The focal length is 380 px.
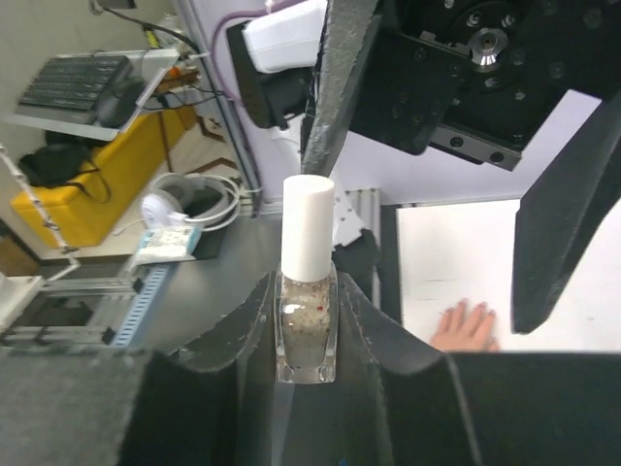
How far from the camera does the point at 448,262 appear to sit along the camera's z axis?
686 millimetres

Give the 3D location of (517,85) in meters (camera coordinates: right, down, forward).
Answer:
(0.087, -0.064, 0.158)

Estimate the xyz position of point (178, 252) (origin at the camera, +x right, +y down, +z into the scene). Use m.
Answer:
(-0.278, 0.031, 0.785)

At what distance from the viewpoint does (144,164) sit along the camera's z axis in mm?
2738

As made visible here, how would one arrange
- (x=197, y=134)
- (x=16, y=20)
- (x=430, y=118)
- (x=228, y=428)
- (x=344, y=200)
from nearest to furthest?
(x=228, y=428) → (x=430, y=118) → (x=344, y=200) → (x=16, y=20) → (x=197, y=134)

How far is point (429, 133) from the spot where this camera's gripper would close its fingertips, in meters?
0.088

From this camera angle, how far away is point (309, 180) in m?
0.112

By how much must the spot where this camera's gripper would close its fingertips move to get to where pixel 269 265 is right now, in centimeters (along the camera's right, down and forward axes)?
(-8.5, 3.9, 62.4)

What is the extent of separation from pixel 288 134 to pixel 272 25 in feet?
0.445

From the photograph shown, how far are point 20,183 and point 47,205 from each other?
0.551 feet

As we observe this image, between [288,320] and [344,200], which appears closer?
[288,320]

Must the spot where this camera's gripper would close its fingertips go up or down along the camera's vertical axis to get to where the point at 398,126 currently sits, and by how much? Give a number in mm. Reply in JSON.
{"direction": "up", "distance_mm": 69}

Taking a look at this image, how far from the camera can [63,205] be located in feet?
7.020

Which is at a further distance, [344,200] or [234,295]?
[234,295]

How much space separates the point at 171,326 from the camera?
708 mm

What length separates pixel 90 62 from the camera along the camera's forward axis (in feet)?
2.272

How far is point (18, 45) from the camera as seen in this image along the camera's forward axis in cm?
216.2

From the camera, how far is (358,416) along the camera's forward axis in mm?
68

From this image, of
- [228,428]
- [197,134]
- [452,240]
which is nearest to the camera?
[228,428]

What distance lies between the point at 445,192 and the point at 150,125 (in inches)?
101.05

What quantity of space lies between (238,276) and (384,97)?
0.643m

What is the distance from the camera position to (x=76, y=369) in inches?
1.32

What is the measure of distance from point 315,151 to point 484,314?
21.34 inches

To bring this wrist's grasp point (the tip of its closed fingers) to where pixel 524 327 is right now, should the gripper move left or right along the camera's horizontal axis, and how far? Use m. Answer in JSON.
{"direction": "right", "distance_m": 0.073}

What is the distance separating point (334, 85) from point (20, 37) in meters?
2.868

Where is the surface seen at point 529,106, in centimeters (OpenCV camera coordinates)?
(9.4, -5.7, 16.3)

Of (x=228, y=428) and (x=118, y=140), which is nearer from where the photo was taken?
(x=228, y=428)
